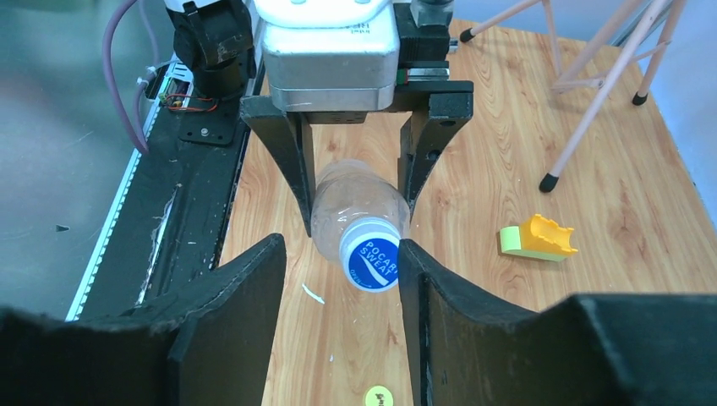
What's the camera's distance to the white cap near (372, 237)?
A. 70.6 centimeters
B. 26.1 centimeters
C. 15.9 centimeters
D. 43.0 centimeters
C.
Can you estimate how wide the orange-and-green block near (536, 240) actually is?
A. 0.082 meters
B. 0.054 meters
A.
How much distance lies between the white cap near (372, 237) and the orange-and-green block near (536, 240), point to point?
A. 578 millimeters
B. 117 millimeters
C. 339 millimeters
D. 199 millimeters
C.
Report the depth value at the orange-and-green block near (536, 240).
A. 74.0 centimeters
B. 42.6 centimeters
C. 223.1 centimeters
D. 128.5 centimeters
B.
